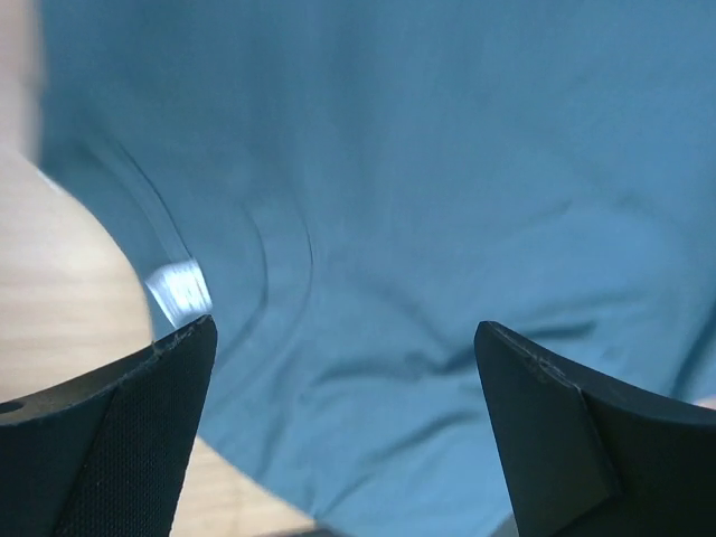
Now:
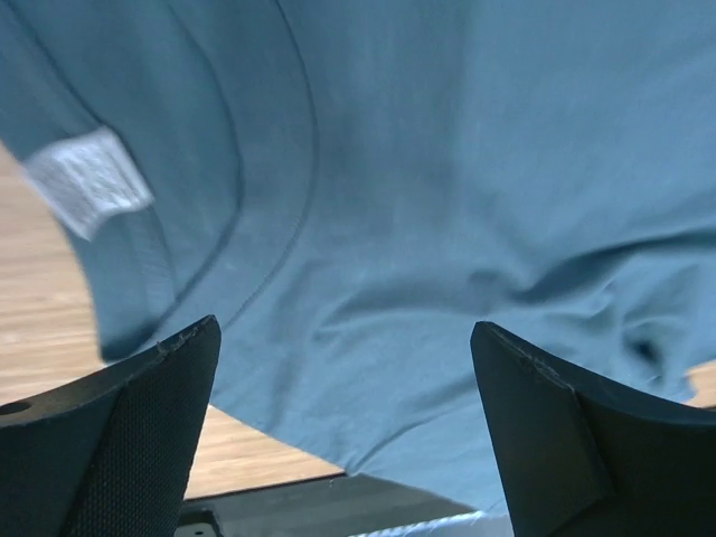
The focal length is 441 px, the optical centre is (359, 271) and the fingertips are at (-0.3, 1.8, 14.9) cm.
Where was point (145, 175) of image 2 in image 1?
[208, 285]
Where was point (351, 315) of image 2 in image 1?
[326, 381]
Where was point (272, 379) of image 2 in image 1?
[266, 432]
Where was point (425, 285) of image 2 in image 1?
[376, 361]
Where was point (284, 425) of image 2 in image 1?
[271, 471]
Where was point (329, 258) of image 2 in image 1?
[314, 341]
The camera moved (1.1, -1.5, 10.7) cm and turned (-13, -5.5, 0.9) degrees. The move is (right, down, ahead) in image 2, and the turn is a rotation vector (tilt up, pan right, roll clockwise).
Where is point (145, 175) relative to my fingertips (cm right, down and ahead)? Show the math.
In image 1: (208, 285)
Lens distortion: small
Without the rotation = (208, 285) rotated by (13, 5.5, -0.9) degrees = (251, 187)
Parallax in x = 251 − 145 = 106 px
Pixels from centre = 251 − 359 = -108 px
Depth = (focal length × move right − pixels from centre × move ahead) / parallax = (441 × 1.1 − (-108) × 10.7) / 106 = (485.1 − (-1155.6)) / 106 = 1640.7 / 106 = 15.5 cm
Right of the camera = (x − centre x) × depth / focal length = (145 − 359) × 15.5 / 441 = -7.5 cm
Down from the camera = (y − centre y) × depth / focal length = (175 − 271) × 15.5 / 441 = -3.4 cm
From the fingertips = (right, down, depth) − fingertips = (-7.5, -3.4, 15.5) − (-0.3, 1.8, 14.9) = (-7.2, -5.2, 0.6) cm
Between the fingers? no
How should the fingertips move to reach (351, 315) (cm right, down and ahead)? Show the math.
In image 1: (326, 381)
Lens distortion: small
Without the rotation = (326, 381) rotated by (13, 5.5, -0.9) degrees = (370, 279)
Parallax in y = 279 − 315 = -36 px
Pixels from centre = 279 − 271 = 8 px
Depth = (focal length × move down − pixels from centre × move ahead) / parallax = (441 × (-1.5) − 8 × 10.7) / (-36) = (-661.5 − 85.6) / (-36) = -747.1 / (-36) = 20.8 cm
Right of the camera = (x − centre x) × depth / focal length = (351 − 359) × 20.8 / 441 = -0.4 cm
Down from the camera = (y − centre y) × depth / focal length = (315 − 271) × 20.8 / 441 = 2.1 cm
From the fingertips = (right, down, depth) − fingertips = (-0.4, 2.1, 20.8) − (-0.3, 1.8, 14.9) = (-0.1, 0.3, 5.9) cm
Between the fingers? no
